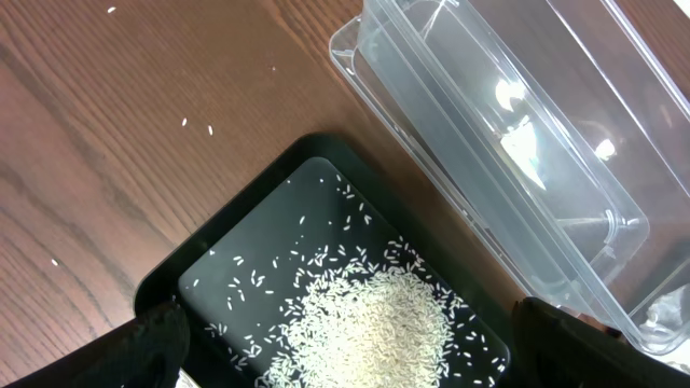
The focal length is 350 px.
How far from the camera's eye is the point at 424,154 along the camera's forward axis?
30.8cm

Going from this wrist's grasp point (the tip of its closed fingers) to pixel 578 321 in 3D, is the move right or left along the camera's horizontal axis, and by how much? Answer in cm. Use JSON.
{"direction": "right", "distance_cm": 4.9}

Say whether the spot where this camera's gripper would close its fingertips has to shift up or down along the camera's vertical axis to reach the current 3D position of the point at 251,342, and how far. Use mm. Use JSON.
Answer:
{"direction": "down", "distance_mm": 81}

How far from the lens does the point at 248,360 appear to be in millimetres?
271

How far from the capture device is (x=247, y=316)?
0.27 metres

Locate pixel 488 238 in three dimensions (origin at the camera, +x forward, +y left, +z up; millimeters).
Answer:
(307, -124, -38)

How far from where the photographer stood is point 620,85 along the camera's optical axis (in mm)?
355

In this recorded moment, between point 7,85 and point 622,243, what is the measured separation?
1.790 feet

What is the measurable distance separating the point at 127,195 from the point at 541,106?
0.38m

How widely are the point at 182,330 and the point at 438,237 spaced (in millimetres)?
242

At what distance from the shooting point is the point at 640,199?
341 millimetres

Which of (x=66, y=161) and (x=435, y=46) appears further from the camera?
(x=435, y=46)

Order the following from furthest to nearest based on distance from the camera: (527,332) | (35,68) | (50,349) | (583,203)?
(583,203) > (35,68) > (50,349) > (527,332)

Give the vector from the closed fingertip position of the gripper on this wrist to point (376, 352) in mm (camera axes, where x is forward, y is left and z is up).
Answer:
(188, -24, -95)

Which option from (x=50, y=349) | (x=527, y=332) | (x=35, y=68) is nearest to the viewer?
(x=527, y=332)

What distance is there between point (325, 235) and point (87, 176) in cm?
19.2

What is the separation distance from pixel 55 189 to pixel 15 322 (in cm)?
10.1

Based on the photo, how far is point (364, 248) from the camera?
0.29m

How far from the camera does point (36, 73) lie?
10.86 inches

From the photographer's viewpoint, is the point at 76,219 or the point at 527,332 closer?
the point at 527,332

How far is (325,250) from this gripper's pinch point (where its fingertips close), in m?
0.19

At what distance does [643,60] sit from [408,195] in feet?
0.98

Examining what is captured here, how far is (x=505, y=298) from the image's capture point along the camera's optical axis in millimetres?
307

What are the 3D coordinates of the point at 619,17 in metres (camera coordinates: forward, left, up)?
(0.366, -0.287, 0.187)

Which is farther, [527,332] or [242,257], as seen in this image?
[242,257]

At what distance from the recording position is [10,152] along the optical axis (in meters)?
0.27

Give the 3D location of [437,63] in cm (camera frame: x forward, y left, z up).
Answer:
(20.8, -5.3, 7.9)
